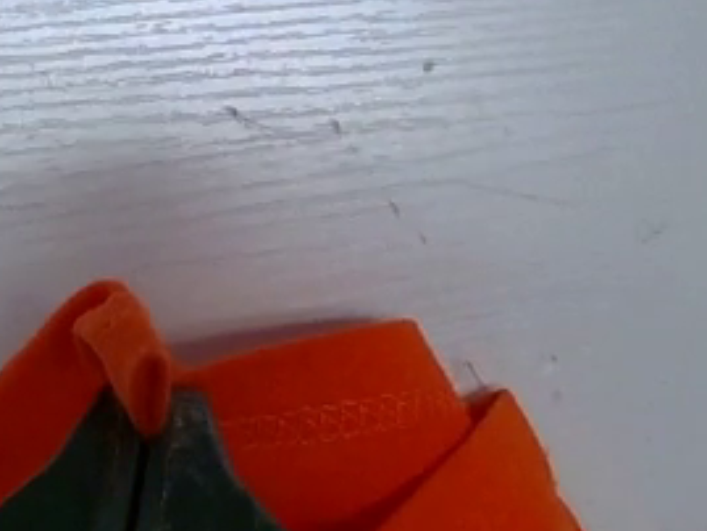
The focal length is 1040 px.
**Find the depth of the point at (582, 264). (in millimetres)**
Approximately 207 millimetres

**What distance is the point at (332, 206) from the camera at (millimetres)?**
Approximately 195 millimetres

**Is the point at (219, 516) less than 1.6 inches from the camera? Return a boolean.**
False

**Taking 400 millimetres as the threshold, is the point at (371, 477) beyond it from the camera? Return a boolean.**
False

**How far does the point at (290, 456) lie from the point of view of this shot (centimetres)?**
Approximately 17.5 centimetres

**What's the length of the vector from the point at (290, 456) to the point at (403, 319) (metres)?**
Approximately 0.032 metres

